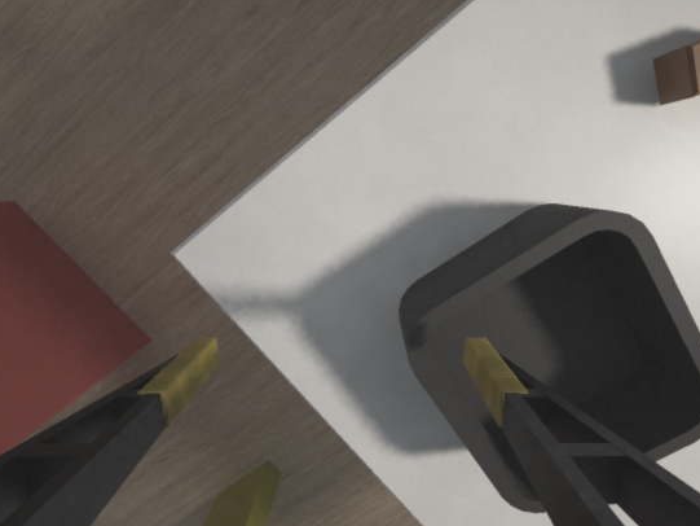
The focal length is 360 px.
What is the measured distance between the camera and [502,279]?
0.12m

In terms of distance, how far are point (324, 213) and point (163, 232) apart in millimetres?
1022

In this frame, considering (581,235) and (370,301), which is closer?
(581,235)

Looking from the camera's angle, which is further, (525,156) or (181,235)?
(181,235)

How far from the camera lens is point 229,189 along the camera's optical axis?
0.99 metres

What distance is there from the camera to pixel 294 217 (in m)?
0.15

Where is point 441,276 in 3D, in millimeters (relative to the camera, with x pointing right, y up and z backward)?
(37, -5, -141)

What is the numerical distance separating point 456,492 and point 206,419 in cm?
118.0

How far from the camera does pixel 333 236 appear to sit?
6.02 inches

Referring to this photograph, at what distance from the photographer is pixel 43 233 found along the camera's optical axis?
1.04 metres

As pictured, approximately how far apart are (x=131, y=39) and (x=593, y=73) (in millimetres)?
1125

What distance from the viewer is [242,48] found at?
912 mm

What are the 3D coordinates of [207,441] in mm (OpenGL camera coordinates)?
(-465, -586, -1187)

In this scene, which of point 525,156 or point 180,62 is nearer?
point 525,156

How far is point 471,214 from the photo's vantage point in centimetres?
14.8

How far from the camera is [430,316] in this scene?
12.0 centimetres

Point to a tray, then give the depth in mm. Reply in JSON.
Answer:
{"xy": [564, 334], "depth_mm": 155}

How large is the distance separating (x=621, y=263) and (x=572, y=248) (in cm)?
2.2
